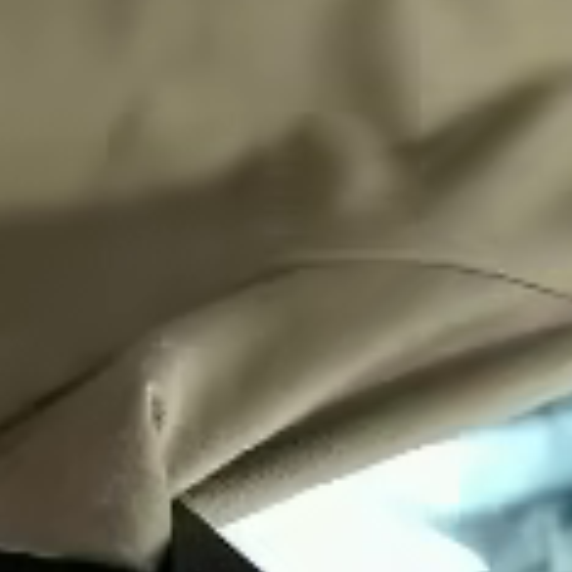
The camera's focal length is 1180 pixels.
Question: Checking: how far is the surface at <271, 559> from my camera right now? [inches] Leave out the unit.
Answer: 16.3

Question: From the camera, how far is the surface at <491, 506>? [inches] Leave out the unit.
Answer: 19.7

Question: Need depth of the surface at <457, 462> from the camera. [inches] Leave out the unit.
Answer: 18.4

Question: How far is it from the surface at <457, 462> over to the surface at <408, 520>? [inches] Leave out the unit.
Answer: 1.2

